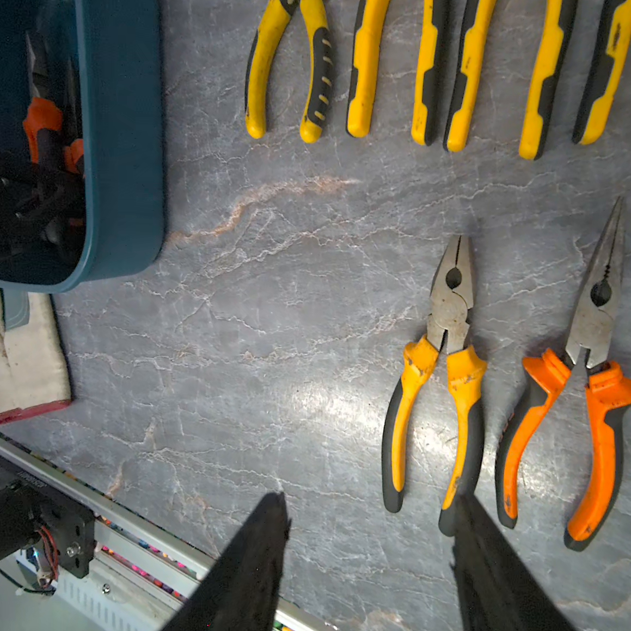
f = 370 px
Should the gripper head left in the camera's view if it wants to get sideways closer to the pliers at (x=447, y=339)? No.
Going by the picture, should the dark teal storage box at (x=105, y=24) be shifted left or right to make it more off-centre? Left.
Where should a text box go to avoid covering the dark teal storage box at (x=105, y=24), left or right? Right.
